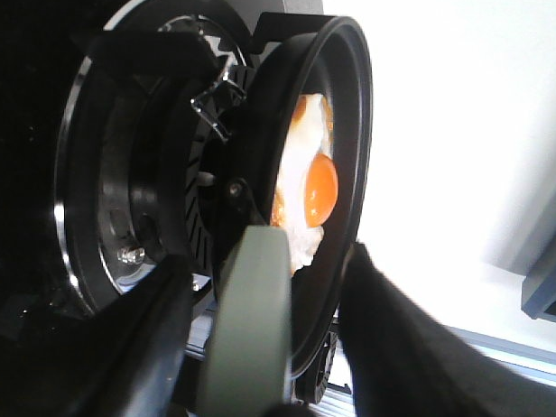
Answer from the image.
Question: Please verify whether the lens is less than 1in from the grey-green pan handle at pixel column 250, row 328. Write 1 for yes and 0 for no.
Answer: 0

Question: quick check: point column 83, row 250 or point column 210, row 353 closer to cam?
Answer: point column 210, row 353

Question: Between the grey-green pan handle at pixel column 250, row 328 and point column 65, row 18, what's the distance? Roughly is fine.
Answer: 6in

Question: Estimate the true distance between point column 83, row 250 and point column 281, row 80. Roughly is fine.
Answer: 4in

Question: Where along the depth axis is point column 78, row 185, counting from the camera? Roughly is fine.
Answer: 6in

